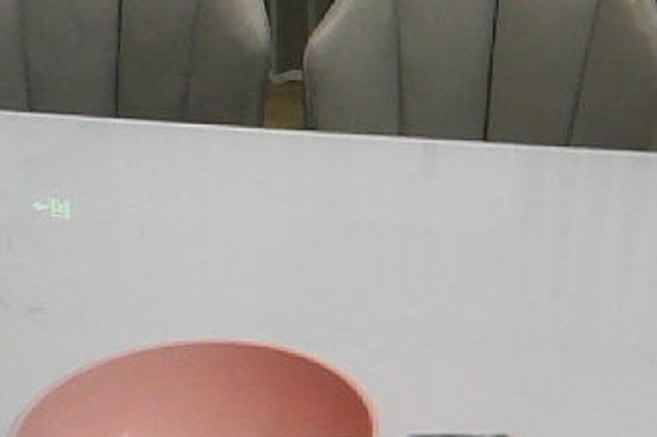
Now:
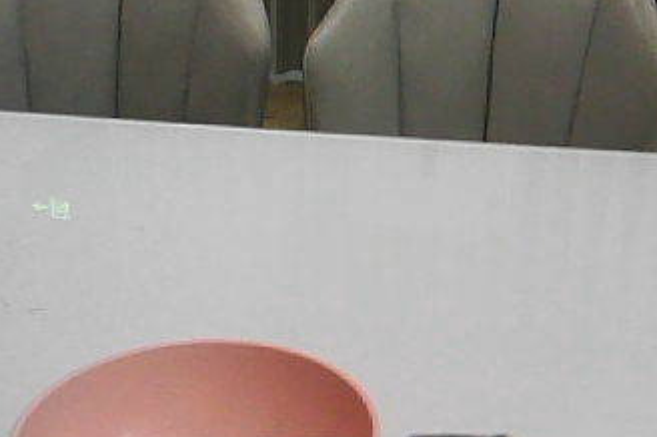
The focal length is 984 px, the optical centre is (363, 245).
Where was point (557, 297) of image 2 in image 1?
[558, 297]
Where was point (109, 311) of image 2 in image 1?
[108, 311]
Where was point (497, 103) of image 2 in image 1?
[498, 102]
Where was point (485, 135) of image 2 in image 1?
[486, 135]
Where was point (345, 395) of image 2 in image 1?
[344, 396]
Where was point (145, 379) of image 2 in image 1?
[144, 379]
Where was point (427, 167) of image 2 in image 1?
[427, 166]
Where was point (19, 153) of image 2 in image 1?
[18, 152]
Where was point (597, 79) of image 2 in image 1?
[598, 78]
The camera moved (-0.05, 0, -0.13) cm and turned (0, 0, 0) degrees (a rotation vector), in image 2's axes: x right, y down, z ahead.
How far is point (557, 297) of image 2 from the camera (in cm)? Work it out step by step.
Match in image 1: (558, 297)
Lens distortion: small
With the camera's turn undone = (558, 297) rotated by (0, 0, 0) degrees = (558, 297)
Disparity in x = 558 - 557 = 1 px, too small to triangulate
Depth by eye ≈ 62.5 cm
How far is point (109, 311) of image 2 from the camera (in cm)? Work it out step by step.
Match in image 1: (108, 311)
Lens distortion: small
With the camera's turn undone = (108, 311) rotated by (0, 0, 0) degrees = (108, 311)
Disparity in x = 108 - 109 = -1 px, too small to triangulate
Depth by eye ≈ 58.5 cm
